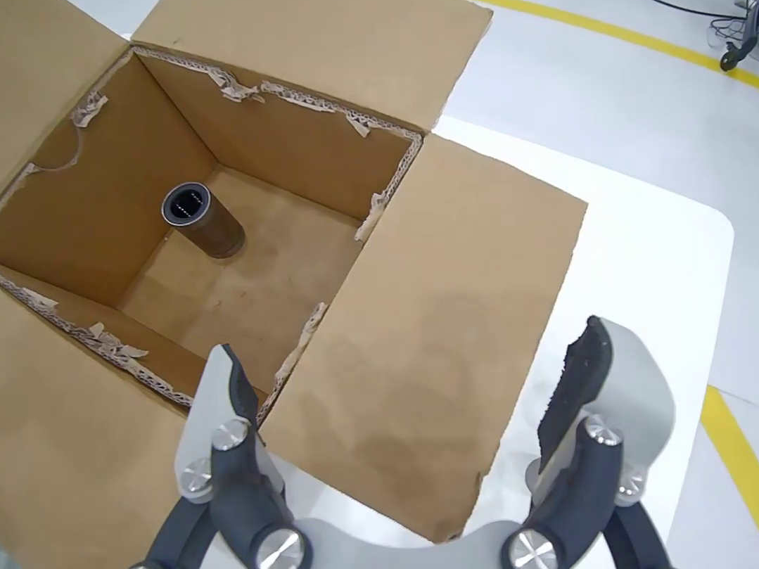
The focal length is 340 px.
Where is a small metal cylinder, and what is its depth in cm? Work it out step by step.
Position in the image: (190, 207)
Endpoints: (188, 239), (219, 202)
Apparent size = √((219 − 188)² + (239 − 202)²) = 48 px
True size ≈ 5.0 cm
Depth = focal length × true size ÷ apparent size = 340 × 5.0 ÷ 48 = 35.4 cm
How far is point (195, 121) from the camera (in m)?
0.348
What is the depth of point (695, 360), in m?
0.335
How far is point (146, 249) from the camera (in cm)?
38.0
